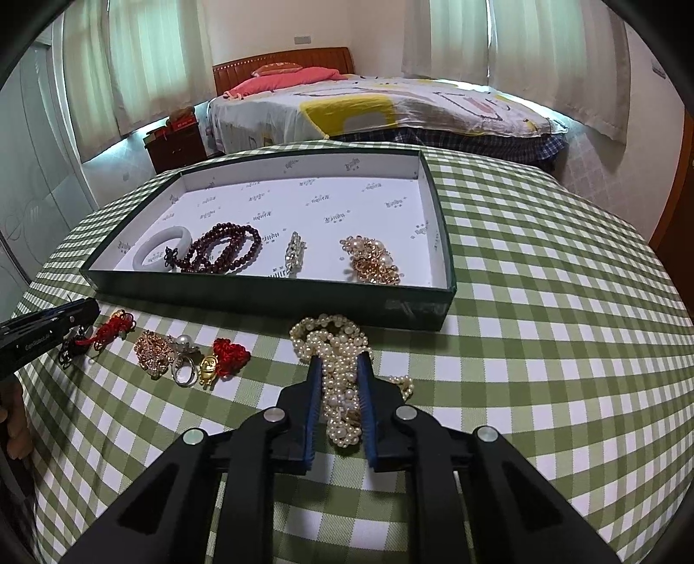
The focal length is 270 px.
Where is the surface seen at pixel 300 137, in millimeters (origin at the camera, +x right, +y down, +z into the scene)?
(-74, -319, 456)

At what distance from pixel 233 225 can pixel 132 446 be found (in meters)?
0.196

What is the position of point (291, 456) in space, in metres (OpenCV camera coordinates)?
(-0.013, 0.043, 0.063)

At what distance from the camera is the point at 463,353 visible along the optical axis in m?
0.132

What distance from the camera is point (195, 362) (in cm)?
14.2

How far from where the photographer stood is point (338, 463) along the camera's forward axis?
0.335ft

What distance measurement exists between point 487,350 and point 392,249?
3.91 inches

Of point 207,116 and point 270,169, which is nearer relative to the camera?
point 270,169

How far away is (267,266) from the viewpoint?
0.191 metres

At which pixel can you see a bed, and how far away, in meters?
(369, 109), 0.462 meters

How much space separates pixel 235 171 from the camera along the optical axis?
0.983ft

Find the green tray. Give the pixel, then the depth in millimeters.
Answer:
[269, 295], 141 millimeters

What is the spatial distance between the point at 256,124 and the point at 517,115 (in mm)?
1045

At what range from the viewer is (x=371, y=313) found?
13.9 cm

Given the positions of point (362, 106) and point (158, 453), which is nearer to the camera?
point (158, 453)

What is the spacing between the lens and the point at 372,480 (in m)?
0.095

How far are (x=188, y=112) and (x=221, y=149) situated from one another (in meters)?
0.585

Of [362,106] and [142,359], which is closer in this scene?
[142,359]

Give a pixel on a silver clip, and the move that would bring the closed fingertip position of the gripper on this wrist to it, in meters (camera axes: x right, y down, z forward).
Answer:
(295, 252), offset (-0.032, -0.070, 0.061)

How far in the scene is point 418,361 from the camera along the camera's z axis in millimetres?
133
